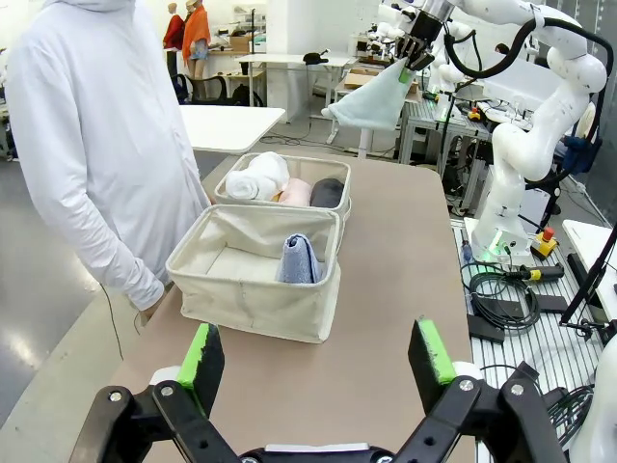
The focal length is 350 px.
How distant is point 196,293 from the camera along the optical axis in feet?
1.890

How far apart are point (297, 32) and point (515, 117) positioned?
2621 mm

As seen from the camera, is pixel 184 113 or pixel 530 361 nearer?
pixel 530 361

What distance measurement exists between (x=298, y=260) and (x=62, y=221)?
1.432 feet

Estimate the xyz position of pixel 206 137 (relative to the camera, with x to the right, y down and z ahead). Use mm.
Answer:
(-429, -421, 1411)

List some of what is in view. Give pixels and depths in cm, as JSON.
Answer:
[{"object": "rack", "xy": [510, 293], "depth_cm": 87.5}]

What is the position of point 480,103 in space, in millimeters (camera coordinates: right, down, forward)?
(1339, -1023, 2343)

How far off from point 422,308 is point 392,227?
0.275 m

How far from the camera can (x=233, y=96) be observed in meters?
3.675

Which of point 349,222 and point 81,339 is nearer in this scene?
point 349,222

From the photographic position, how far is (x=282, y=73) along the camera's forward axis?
12.431 ft

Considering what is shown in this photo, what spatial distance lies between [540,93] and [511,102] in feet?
0.808

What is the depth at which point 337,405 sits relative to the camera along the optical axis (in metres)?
0.493

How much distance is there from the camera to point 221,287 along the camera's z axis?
0.544 metres

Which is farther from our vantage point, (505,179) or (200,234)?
(505,179)

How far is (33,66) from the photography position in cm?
39.9

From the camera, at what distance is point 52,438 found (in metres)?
1.045

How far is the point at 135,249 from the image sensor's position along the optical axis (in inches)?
27.50
